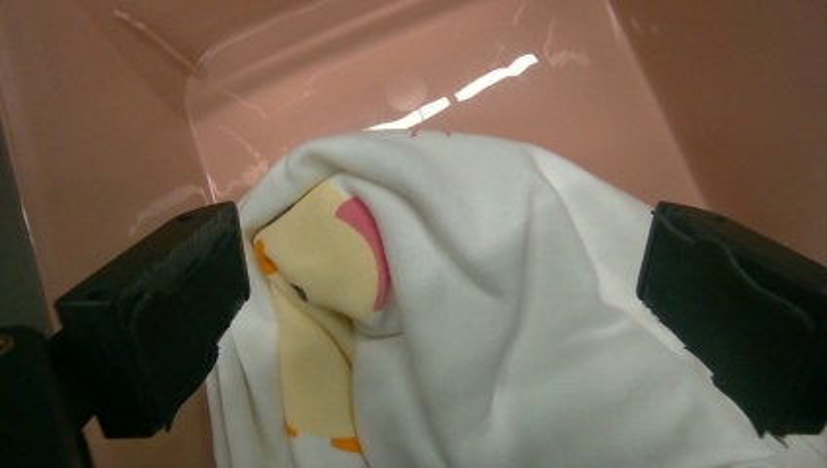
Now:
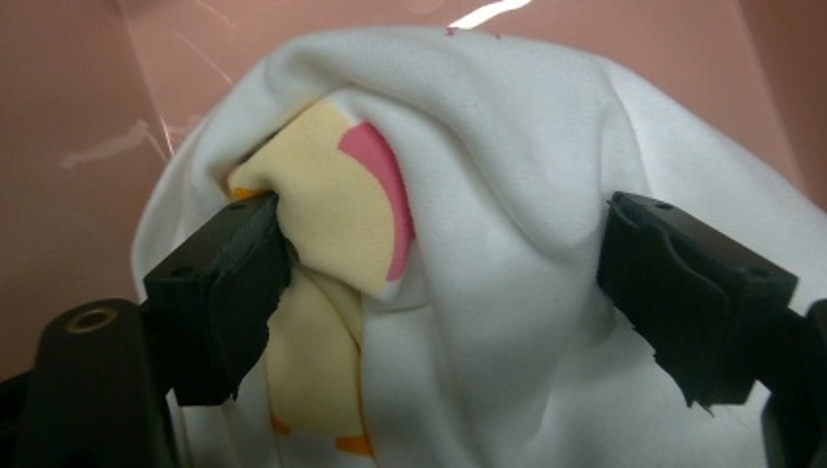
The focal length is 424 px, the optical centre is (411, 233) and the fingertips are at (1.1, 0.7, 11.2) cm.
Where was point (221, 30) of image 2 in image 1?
[259, 121]
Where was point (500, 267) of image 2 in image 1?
[451, 299]
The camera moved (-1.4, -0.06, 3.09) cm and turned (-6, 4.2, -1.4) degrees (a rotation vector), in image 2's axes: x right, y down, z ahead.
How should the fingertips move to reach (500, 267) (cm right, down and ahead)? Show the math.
In image 1: (451, 299)
Lens distortion: small
With the camera's turn undone = (451, 299) rotated by (6, -4.2, 1.4) degrees = (418, 254)
Shift in x = 418 - 500 = -82 px
Pixels from centre = 418 - 411 = 7 px
Depth = (focal length * move right - pixels from centre * move ahead) / shift = (424 * (-1.4) - 7 * 3.09) / (-82) = (-593.6 - 21.63) / (-82) = -615.23 / (-82) = 7.5 cm
Right of the camera = (x - centre x) * depth / focal length = (500 - 411) * 7.5 / 424 = 1.6 cm
Down from the camera = (y - centre y) * depth / focal length = (267 - 233) * 7.5 / 424 = 0.6 cm
From the fingertips = (right, down, depth) - fingertips = (1.6, 0.6, 7.5) - (1.1, 0.7, 11.2) = (0.5, -0.1, -3.7) cm
Would closing now pinch that exact spot? maybe
